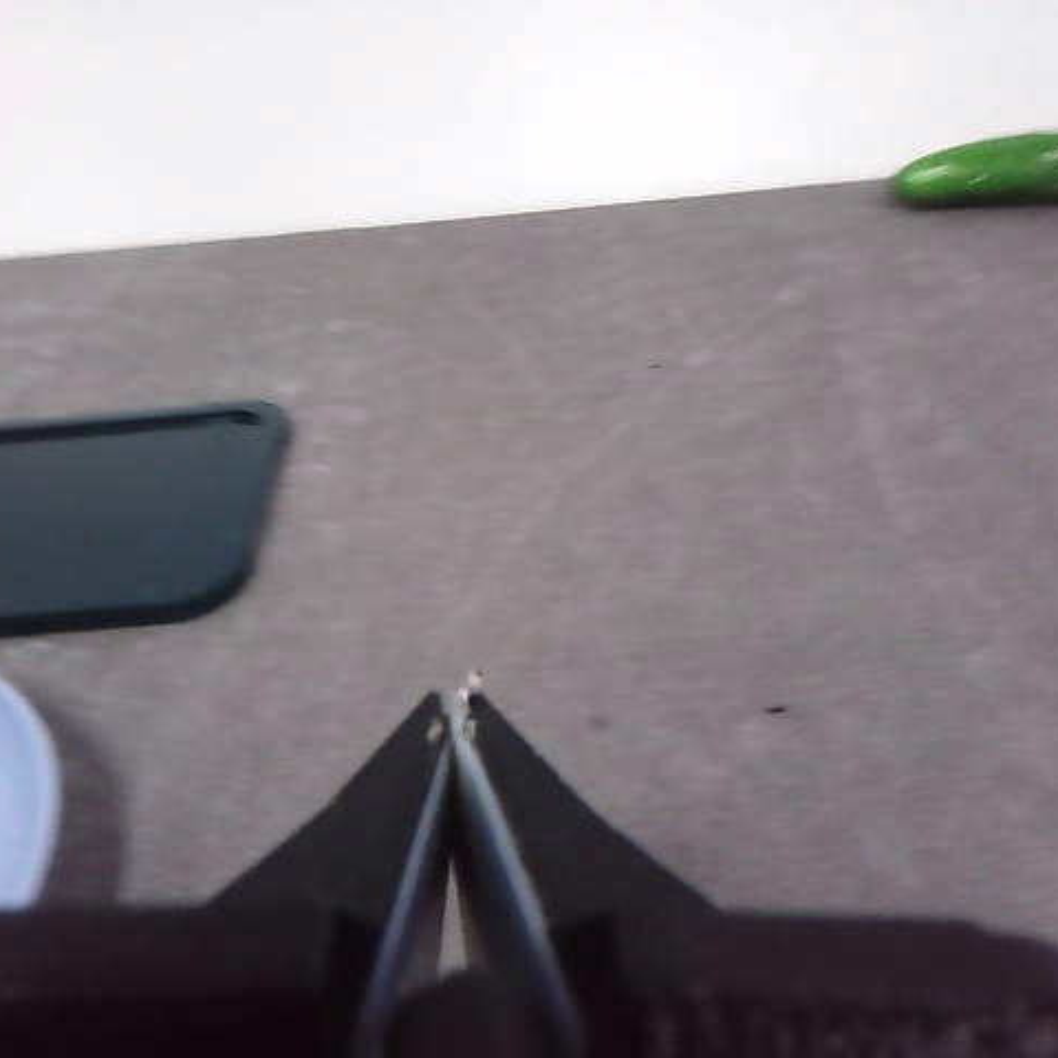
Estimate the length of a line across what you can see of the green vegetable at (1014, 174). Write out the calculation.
Physical size ≈ 4.4 cm
Opposite edges: (1013, 135), (1016, 205)
Size in pixels = √((1016 - 1013)² + (205 - 135)²) = 70 px
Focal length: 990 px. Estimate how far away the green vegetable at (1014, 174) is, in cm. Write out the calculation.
Distance = focal length · physical size / size in pixels = 990 · 4.4 / 70 = 62.2 cm
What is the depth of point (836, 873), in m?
0.248
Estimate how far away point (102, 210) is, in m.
0.744
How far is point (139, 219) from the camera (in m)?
0.748
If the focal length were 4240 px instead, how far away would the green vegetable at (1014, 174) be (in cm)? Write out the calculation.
Distance = focal length · physical size / size in pixels = 4240 · 4.4 / 70 = 266.5 cm
